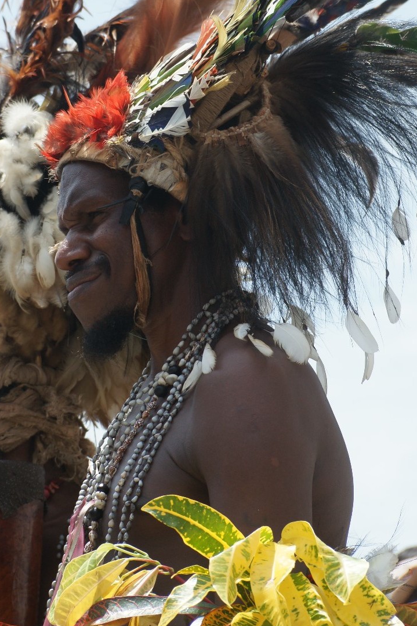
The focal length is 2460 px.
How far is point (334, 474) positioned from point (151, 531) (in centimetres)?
40

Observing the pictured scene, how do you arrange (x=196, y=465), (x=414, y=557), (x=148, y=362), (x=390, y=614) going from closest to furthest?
(x=390, y=614)
(x=196, y=465)
(x=148, y=362)
(x=414, y=557)

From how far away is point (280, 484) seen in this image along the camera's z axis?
4628mm

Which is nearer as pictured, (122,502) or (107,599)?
(107,599)

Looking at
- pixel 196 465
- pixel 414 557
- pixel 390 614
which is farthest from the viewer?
pixel 414 557

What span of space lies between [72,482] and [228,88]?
147 cm

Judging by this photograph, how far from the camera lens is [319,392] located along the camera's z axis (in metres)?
5.16

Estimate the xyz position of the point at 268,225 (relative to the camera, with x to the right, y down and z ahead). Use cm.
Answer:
(13, -19, 542)

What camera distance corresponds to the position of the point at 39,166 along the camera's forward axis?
6692 millimetres

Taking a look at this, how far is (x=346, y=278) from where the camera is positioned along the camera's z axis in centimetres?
553

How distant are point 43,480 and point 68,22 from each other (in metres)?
1.52

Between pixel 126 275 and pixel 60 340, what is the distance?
126cm

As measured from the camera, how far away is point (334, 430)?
17.2ft

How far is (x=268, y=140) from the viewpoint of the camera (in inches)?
218

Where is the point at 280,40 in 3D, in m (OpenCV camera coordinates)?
(0.17, -0.63, 5.69)

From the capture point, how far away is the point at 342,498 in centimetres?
519

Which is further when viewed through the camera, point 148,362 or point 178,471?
point 148,362

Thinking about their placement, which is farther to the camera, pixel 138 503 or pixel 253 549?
pixel 138 503

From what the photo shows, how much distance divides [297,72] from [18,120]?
128 centimetres

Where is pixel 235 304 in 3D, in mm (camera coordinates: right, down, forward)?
(59, -19, 5461)

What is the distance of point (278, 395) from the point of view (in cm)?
489

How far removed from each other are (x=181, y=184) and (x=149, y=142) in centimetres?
15

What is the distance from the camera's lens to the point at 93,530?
212 inches
